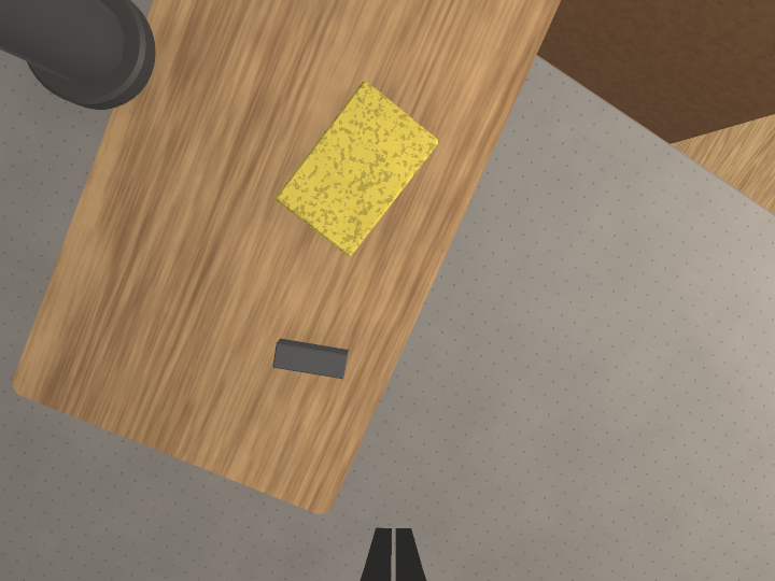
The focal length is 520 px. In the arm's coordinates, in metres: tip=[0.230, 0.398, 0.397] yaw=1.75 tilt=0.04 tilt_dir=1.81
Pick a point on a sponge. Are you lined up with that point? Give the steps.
Sponge: pixel (356, 169)
Where the gripper would land: (380, 321)
Error right in the picture ≈ -0.017 m
Error up in the picture ≈ 0.119 m
Picture right, in the arm's axes = (cos(yaw), sin(yaw)) = (cos(1.75), sin(1.75)) = (-0.178, 0.984)
Picture up, in the arm's axes = (-sin(yaw), cos(yaw)) = (-0.984, -0.178)
Move = error right × picture right + error up × picture up = -0.017 × (-0.178, 0.984) + 0.119 × (-0.984, -0.178) = (-0.114, -0.038) m
New position = tip + move = (0.230, 0.398) + (-0.114, -0.038) = (0.116, 0.360) m
Distance to move = √((-0.114)² + (-0.038)²) = 0.120 m
Lined up (within 0.02 m)? 0.120 ≥ 0.02, so no
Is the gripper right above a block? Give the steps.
Block: pixel (310, 358)
Where the gripper would land: (380, 321)
Error right in the picture ≈ -0.056 m
Error up in the picture ≈ -0.027 m
Picture right, in the arm's axes = (cos(yaw), sin(yaw)) = (cos(1.75), sin(1.75)) = (-0.178, 0.984)
Picture up, in the arm's axes = (-sin(yaw), cos(yaw)) = (-0.984, -0.178)
Move = error right × picture right + error up × picture up = -0.056 × (-0.178, 0.984) + (-0.027) × (-0.984, -0.178) = (0.037, -0.050) m
New position = tip + move = (0.230, 0.398) + (0.037, -0.050) = (0.267, 0.348) m
Distance to move = √(0.037² + (-0.050)²) = 0.062 m
Lined up (within 0.02 m)? 0.062 ≥ 0.02, so no
